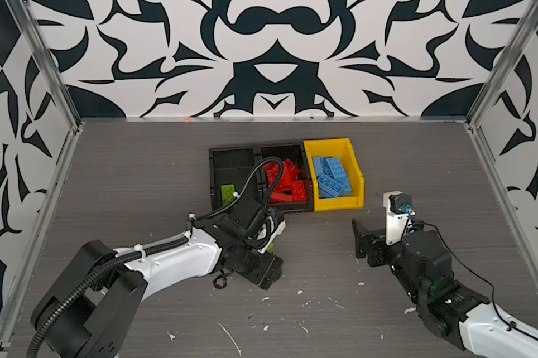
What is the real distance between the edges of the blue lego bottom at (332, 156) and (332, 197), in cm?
11.3
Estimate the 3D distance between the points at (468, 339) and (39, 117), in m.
1.068
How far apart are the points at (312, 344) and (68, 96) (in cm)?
92.8
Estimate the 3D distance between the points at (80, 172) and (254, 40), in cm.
60.9
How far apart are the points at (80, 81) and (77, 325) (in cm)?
88.5
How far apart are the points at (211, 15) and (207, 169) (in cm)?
37.5
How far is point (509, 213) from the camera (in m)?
1.103
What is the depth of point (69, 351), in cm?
45.2
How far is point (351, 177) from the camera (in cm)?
105.7
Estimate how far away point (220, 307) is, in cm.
89.6
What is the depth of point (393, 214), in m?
0.738
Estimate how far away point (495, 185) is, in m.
1.152
